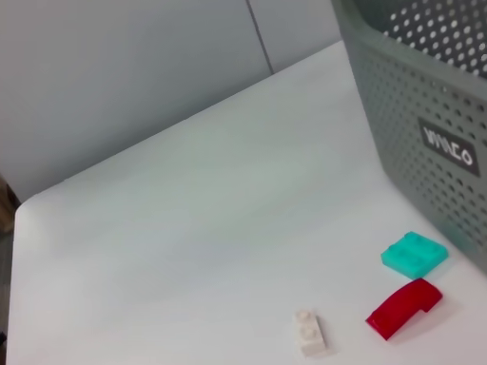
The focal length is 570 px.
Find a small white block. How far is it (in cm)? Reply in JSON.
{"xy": [310, 341], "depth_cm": 37.9}
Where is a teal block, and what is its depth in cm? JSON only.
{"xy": [414, 255], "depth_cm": 39.6}
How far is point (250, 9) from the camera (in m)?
0.726
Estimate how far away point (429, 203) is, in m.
0.395
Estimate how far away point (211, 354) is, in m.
0.406
